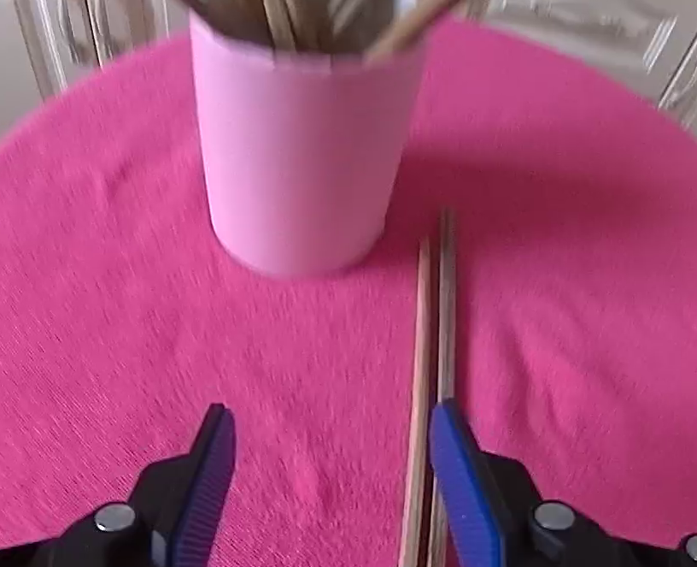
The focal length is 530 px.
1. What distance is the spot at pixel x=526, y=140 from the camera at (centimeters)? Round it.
Looks like 29 centimeters.
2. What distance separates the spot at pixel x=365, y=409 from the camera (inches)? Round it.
I'd estimate 8 inches.
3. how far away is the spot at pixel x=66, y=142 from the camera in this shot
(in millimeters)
It's 247 millimeters away.
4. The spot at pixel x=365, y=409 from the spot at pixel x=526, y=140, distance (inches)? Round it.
Close to 8 inches.
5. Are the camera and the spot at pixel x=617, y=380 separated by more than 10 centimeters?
Yes.
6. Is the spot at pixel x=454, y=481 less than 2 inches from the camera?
No.
